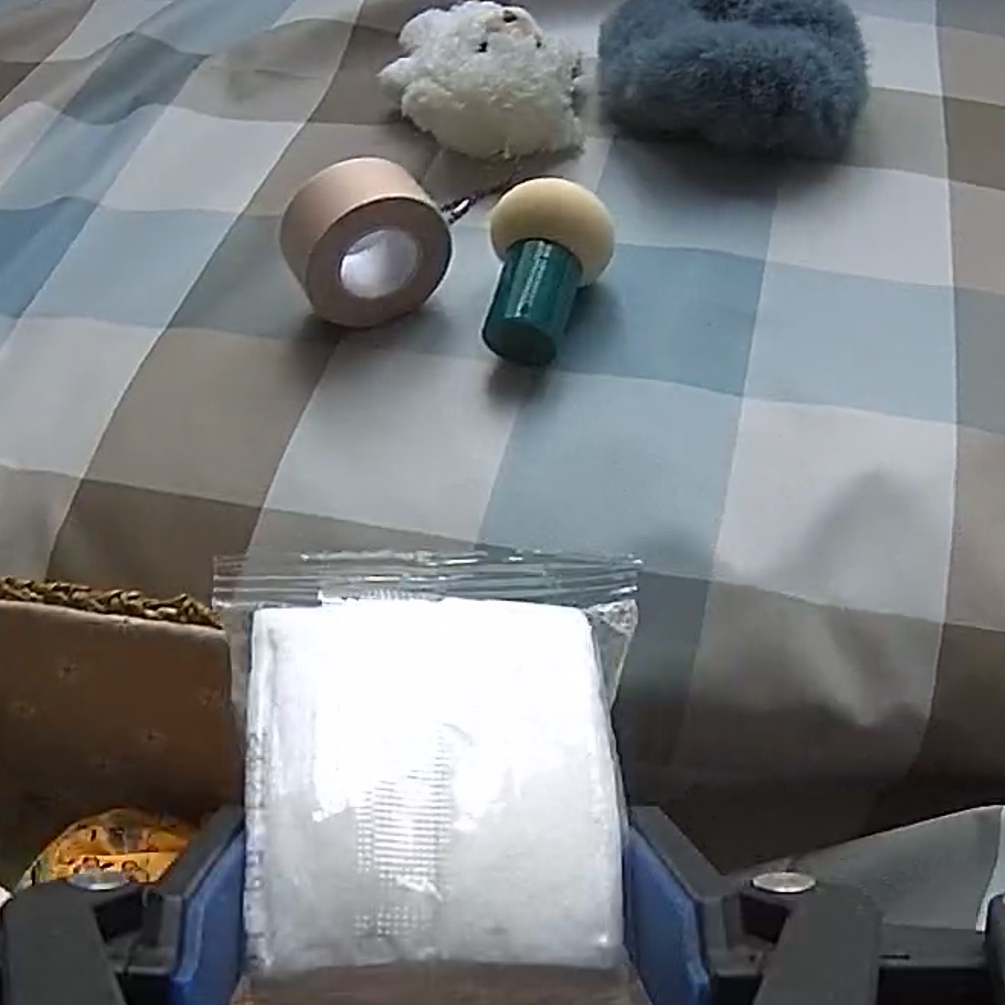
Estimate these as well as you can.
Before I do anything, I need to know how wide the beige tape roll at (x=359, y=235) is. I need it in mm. About 46 mm
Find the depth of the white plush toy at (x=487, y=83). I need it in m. About 0.366 m
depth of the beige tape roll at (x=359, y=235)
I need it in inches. About 12.6 in
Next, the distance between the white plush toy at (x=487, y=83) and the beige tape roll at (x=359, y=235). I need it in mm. About 91 mm
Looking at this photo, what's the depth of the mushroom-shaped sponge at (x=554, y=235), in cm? About 32.3 cm
